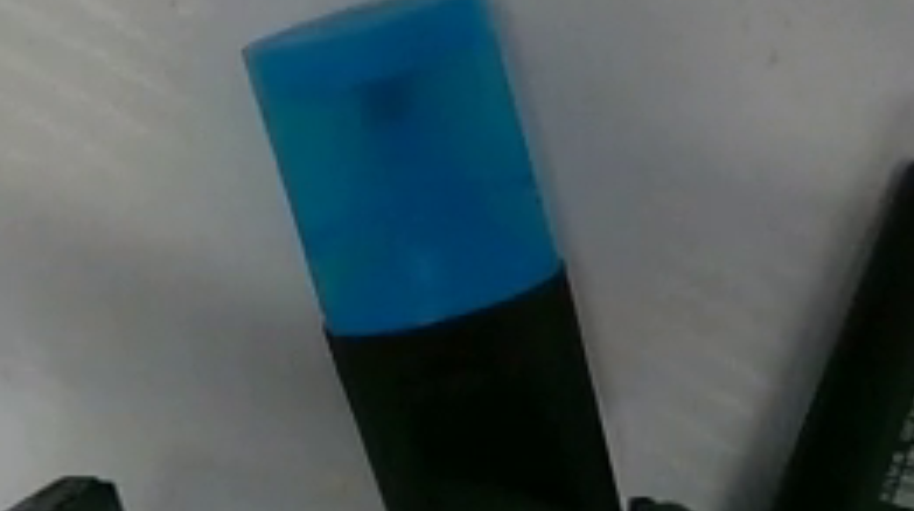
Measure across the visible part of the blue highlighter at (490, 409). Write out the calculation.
Real size ≈ 2.6 cm
Edges: (366, 446), (591, 380)
Size in pixels = √((591 − 366)² + (446 − 380)²) = 234 px
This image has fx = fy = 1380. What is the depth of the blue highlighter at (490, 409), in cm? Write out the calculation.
Depth = focal length × real size ÷ size in pixels = 1380 × 2.6 ÷ 234 = 15.3 cm
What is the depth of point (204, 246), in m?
0.159
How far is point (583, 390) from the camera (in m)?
0.156
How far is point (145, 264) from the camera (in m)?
0.160
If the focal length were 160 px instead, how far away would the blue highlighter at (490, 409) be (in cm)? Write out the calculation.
Depth = focal length × real size ÷ size in pixels = 160 × 2.6 ÷ 234 = 1.8 cm
